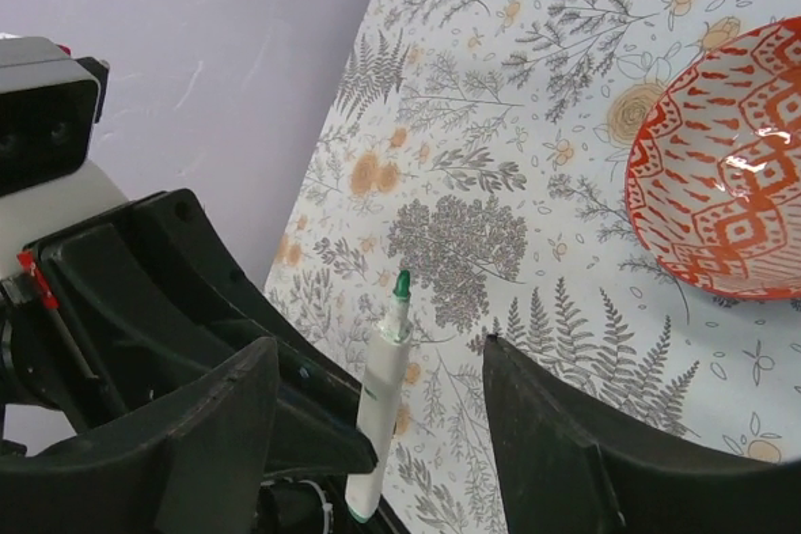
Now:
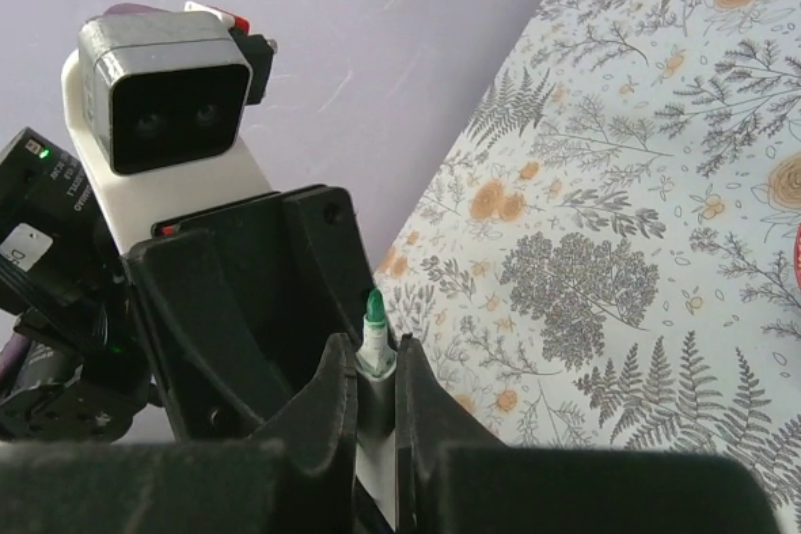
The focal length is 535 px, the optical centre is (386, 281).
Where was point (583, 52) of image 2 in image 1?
[430, 8]
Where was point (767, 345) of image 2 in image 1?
[625, 281]
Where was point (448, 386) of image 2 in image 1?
[358, 368]
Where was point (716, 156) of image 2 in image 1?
[560, 101]
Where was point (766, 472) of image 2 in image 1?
[637, 401]
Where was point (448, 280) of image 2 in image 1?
[341, 261]
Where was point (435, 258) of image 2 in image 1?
[326, 240]
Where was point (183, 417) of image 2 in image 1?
moved
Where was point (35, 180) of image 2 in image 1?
moved
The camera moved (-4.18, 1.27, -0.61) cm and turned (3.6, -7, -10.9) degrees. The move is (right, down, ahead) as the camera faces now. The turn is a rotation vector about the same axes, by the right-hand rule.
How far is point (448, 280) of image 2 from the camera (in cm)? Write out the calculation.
In image 1: (341, 261)
Lens distortion: small
Corrected for the turn = (341, 261) rotated by (-3.6, 7, 10.9) degrees = (408, 293)
Shift in x = 408 - 448 = -40 px
Pixels from centre = 408 - 386 = 22 px
Depth = (focal length * move right - pixels from centre * move ahead) / shift = (535 * (-4.18) - 22 * (-0.61)) / (-40) = (-2236.3 - (-13.42)) / (-40) = -2222.88 / (-40) = 55.6 cm
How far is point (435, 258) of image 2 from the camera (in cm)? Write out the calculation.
In image 1: (326, 240)
Lens distortion: small
Corrected for the turn = (326, 240) rotated by (-3.6, 7, 10.9) degrees = (397, 269)
Shift in x = 397 - 435 = -38 px
Pixels from centre = 397 - 386 = 11 px
Depth = (focal length * move right - pixels from centre * move ahead) / shift = (535 * (-4.18) - 11 * (-0.61)) / (-38) = (-2236.3 - (-6.71)) / (-38) = -2229.59 / (-38) = 58.7 cm
